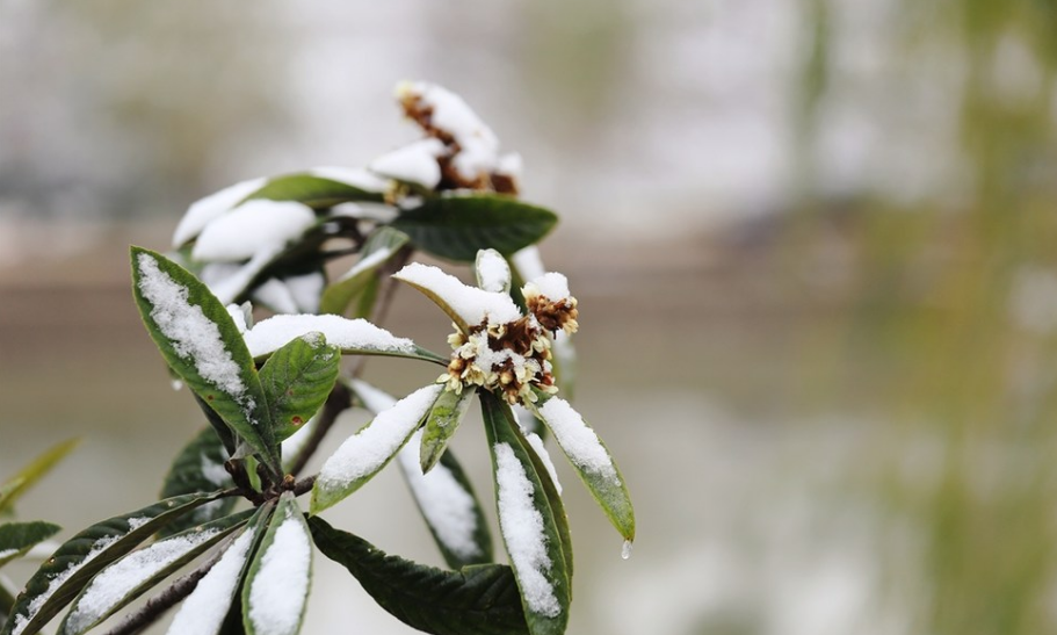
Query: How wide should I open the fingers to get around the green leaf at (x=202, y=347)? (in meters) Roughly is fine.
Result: about 0.04 m
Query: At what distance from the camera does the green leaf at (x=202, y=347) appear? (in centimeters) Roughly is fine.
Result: about 78 cm
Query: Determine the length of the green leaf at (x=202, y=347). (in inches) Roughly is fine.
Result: about 6 in
